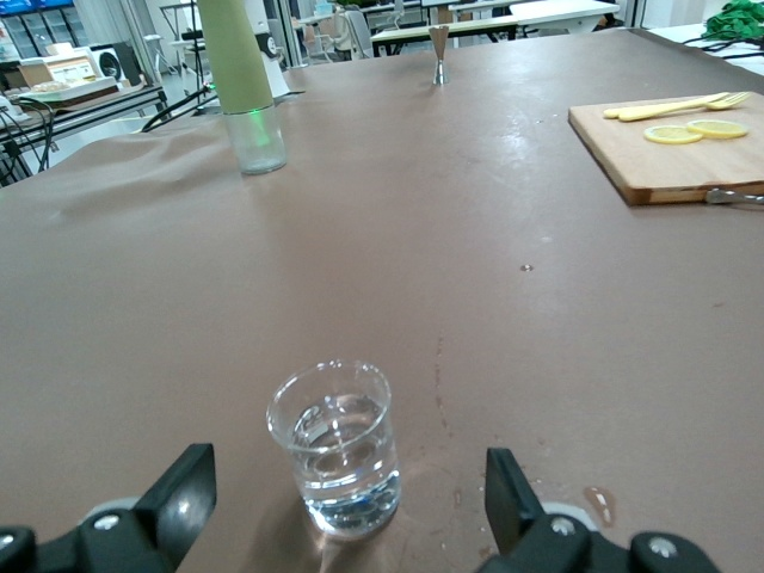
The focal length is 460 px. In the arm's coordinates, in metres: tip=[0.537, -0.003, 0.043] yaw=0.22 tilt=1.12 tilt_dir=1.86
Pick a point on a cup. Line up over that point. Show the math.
Cup: pixel (330, 412)
Spot straight below the gripper: (370, 513)
Offset right in the picture ≈ -0.014 m
Offset up in the picture ≈ 0.036 m
Picture right, in the arm's axes = (cos(yaw), sin(yaw)) = (cos(0.22), sin(0.22)) = (0.976, 0.218)
Picture up, in the arm's axes = (-sin(yaw), cos(yaw)) = (-0.218, 0.976)
Move = offset right × picture right + offset up × picture up = -0.014 × (0.976, 0.218) + 0.036 × (-0.218, 0.976) = (-0.022, 0.032) m
New position = tip + move = (0.537, -0.003) + (-0.022, 0.032) = (0.515, 0.029) m
Length of the move = √((-0.022)² + 0.032²) = 0.039 m
Lined up before the move (within 0.02 m)? 0.039 ≥ 0.02, so no
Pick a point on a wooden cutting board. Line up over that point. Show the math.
Wooden cutting board: pixel (651, 173)
Spot straight below the gripper: (370, 513)
Offset right in the picture ≈ 0.262 m
Offset up in the picture ≈ 0.313 m
Picture right, in the arm's axes = (cos(yaw), sin(yaw)) = (cos(0.22), sin(0.22)) = (0.976, 0.218)
Picture up, in the arm's axes = (-sin(yaw), cos(yaw)) = (-0.218, 0.976)
Move = offset right × picture right + offset up × picture up = 0.262 × (0.976, 0.218) + 0.313 × (-0.218, 0.976) = (0.187, 0.363) m
New position = tip + move = (0.537, -0.003) + (0.187, 0.363) = (0.724, 0.360) m
Length of the move = √(0.187² + 0.363²) = 0.408 m
Lined up before the move (within 0.02 m)? 0.408 ≥ 0.02, so no
